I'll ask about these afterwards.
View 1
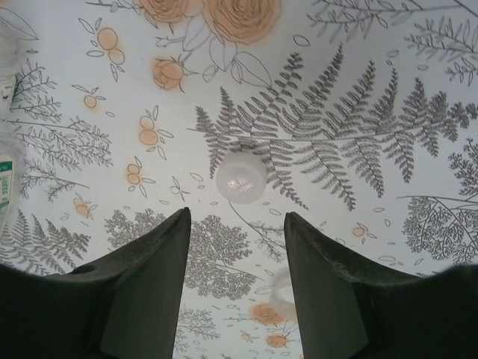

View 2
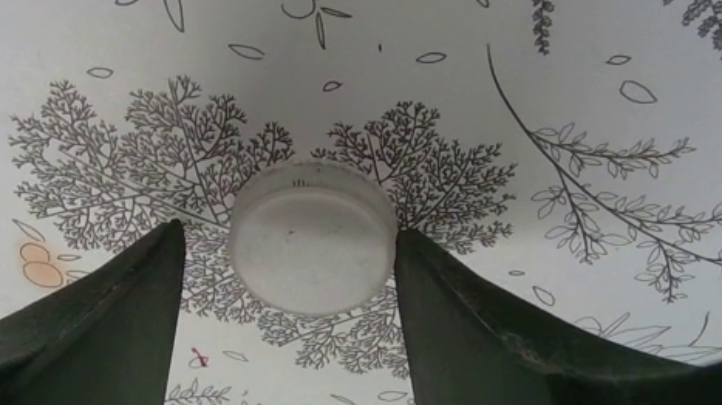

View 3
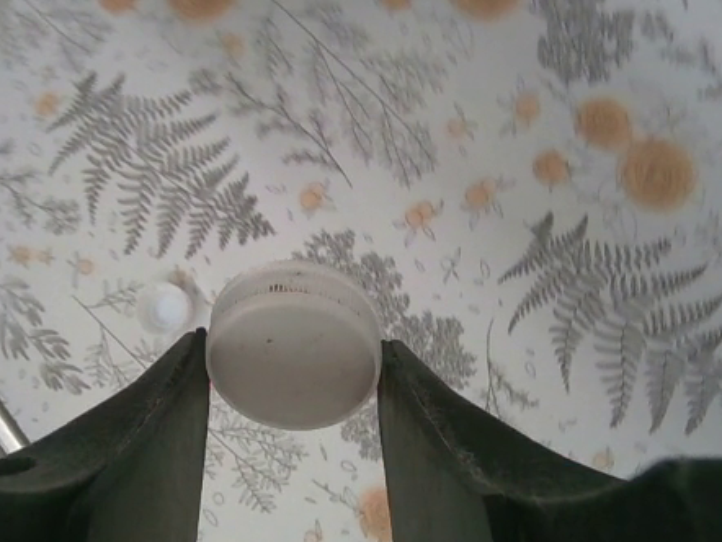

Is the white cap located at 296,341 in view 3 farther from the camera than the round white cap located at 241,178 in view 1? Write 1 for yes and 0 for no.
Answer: 0
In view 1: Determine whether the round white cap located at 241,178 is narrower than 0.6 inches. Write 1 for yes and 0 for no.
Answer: 0
